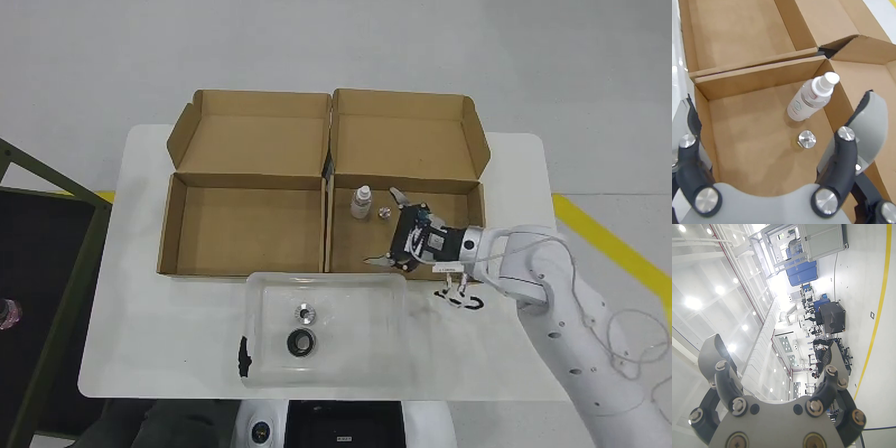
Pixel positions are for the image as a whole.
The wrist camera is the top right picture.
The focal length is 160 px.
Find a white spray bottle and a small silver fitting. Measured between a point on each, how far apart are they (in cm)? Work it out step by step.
White spray bottle: pixel (811, 101), depth: about 20.1 cm
Small silver fitting: pixel (806, 138), depth: about 23.2 cm
Offset in the image plane: about 5.6 cm
Depth offset = 23.2 - 20.1 = 3.1 cm
Straight-line distance = sqrt(offset in the image plane^2 + depth offset^2) = sqrt(5.6^2 + 3.1^2) = 6.4 cm
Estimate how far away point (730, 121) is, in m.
0.27
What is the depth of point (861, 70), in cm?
30.2
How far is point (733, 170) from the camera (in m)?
0.25
